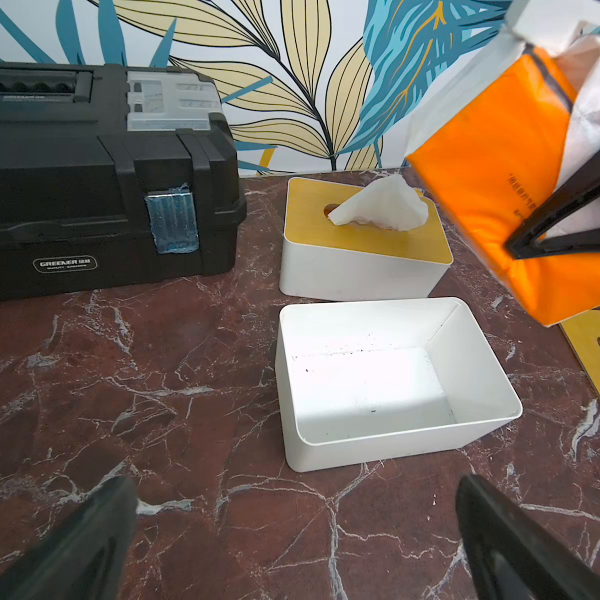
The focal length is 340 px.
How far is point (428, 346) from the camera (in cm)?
43.6
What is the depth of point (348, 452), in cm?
30.6
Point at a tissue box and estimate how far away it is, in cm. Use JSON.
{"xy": [353, 261], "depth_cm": 41.0}
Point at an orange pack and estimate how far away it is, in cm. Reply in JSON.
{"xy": [487, 163], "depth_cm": 18.6}
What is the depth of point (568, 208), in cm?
18.0
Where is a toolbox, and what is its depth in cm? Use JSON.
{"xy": [7, 180], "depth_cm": 29.5}
